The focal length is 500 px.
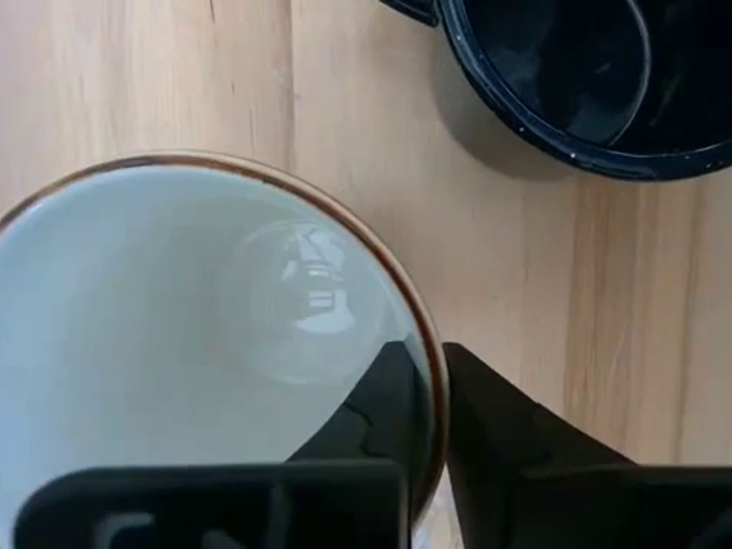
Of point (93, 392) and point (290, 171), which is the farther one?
point (290, 171)

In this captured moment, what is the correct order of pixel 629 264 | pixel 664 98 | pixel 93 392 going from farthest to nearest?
pixel 629 264 > pixel 664 98 > pixel 93 392

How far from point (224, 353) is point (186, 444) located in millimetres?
25

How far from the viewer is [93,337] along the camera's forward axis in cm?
11.8

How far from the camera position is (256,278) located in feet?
0.43

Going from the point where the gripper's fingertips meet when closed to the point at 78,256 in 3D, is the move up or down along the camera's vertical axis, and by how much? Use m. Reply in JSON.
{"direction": "up", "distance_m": 0.023}

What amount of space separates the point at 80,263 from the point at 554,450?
0.10 meters

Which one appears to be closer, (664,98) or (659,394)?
(664,98)

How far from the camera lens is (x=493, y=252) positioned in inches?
7.69

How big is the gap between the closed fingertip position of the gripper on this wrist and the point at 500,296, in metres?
0.10

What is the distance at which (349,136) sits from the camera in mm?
192

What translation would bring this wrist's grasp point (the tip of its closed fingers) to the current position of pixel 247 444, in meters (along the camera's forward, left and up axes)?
(0.020, 0.046, -0.025)

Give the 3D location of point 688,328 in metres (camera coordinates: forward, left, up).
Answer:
(0.195, -0.132, -0.022)

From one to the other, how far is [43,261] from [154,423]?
0.05 meters

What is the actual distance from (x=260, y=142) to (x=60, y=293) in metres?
0.10

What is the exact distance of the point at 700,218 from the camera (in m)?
0.19

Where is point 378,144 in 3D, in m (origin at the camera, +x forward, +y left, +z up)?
(0.192, -0.005, 0.051)

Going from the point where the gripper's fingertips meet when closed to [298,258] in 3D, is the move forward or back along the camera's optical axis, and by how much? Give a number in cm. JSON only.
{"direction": "forward", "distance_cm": 2.1}

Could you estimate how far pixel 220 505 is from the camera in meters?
0.04

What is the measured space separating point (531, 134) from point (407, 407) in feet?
0.23

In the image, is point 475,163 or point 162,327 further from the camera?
point 475,163

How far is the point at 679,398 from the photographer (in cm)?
19.9

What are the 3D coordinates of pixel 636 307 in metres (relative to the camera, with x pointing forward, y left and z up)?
(0.195, -0.110, -0.013)

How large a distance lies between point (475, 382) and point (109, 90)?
184mm

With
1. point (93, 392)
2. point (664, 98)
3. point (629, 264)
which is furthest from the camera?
point (629, 264)

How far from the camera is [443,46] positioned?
0.19 meters

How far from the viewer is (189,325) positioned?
0.429 feet
